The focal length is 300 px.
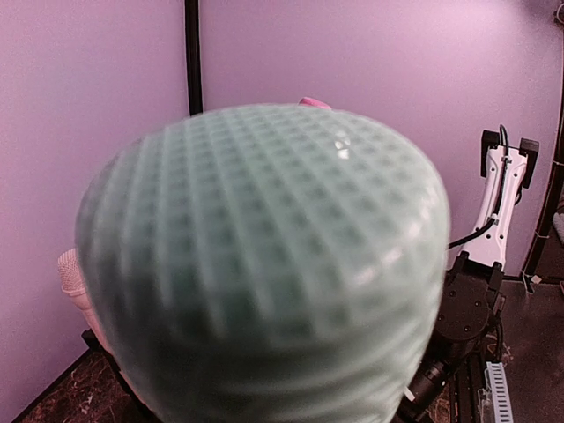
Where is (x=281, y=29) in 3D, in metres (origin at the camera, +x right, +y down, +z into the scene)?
(0.018, -0.476, 0.688)

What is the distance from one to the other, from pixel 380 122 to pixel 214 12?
556 millimetres

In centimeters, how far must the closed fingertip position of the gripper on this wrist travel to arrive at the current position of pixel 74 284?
23.9

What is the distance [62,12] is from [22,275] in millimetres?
488

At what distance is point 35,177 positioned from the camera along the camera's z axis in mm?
419

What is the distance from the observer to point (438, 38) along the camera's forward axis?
56.7cm

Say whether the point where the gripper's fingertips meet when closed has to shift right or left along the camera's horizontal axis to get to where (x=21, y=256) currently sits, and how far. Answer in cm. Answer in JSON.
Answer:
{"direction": "left", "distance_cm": 44.8}

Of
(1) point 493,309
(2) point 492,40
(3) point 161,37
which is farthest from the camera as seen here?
(3) point 161,37

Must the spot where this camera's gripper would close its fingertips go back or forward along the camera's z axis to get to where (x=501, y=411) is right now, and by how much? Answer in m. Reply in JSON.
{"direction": "back", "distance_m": 0.046}

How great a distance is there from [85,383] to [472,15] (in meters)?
1.173

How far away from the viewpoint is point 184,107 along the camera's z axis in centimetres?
80.7

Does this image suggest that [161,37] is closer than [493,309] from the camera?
No

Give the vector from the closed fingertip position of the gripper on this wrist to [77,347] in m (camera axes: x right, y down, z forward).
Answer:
(-0.432, 0.239, 0.424)

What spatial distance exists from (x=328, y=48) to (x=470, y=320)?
2.234 feet

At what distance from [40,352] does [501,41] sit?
1.229 m

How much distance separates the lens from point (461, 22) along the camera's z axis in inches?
20.83

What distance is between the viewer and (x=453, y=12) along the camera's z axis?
0.526m

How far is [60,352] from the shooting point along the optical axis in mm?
472

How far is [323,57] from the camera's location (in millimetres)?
683

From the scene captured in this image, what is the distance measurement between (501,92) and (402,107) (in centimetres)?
27.1

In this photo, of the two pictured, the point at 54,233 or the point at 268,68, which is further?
the point at 268,68

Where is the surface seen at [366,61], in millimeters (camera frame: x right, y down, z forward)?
(223, -369, 652)

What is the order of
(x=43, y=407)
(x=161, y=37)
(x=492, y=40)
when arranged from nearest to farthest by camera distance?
(x=43, y=407), (x=492, y=40), (x=161, y=37)

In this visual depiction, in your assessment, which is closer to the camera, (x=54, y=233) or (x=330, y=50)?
(x=54, y=233)

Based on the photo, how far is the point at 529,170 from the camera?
327 mm

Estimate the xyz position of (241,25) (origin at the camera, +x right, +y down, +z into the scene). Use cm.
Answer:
(-8.9, -51.0, 71.6)

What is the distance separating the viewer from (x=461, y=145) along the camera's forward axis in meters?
0.644
